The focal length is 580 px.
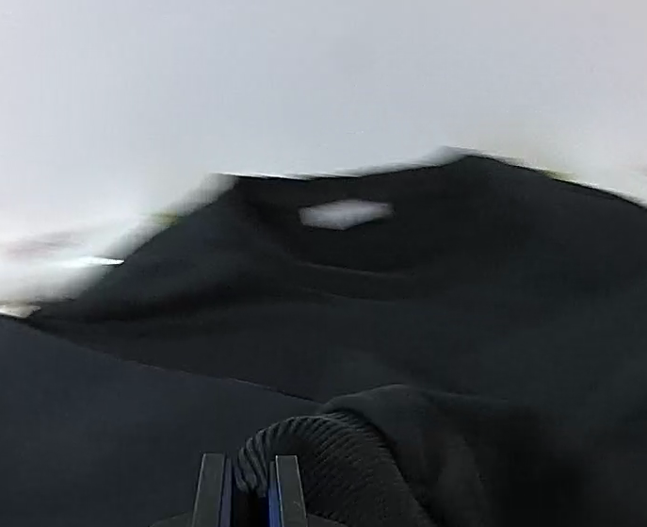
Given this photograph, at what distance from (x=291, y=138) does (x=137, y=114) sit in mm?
128

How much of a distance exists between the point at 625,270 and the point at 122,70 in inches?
15.50

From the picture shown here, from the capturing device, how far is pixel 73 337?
1.161 ft

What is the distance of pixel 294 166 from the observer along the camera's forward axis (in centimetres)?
45.8

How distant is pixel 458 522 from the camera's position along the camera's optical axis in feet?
0.458

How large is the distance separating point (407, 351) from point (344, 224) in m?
0.093

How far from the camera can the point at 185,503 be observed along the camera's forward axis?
0.252 metres

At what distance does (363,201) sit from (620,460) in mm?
215

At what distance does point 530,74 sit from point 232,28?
0.218 m

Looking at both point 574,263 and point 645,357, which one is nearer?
point 645,357

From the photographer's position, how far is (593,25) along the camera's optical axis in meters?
0.352

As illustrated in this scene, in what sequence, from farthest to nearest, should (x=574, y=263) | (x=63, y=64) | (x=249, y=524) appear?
(x=63, y=64) > (x=574, y=263) > (x=249, y=524)

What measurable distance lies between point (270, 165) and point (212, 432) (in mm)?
242

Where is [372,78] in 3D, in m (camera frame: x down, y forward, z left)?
(-0.135, 0.412, -0.038)

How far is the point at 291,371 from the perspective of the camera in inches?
12.35

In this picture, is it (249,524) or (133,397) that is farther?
(133,397)

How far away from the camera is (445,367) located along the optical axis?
0.298 m

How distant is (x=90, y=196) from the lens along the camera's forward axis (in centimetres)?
49.3

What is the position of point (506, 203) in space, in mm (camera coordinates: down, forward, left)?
(-38, 343, -112)

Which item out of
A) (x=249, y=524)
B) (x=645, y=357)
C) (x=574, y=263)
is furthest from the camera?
(x=574, y=263)

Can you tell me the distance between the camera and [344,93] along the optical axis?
42.4cm

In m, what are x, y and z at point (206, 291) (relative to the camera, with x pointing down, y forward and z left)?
(0.018, 0.365, 0.074)
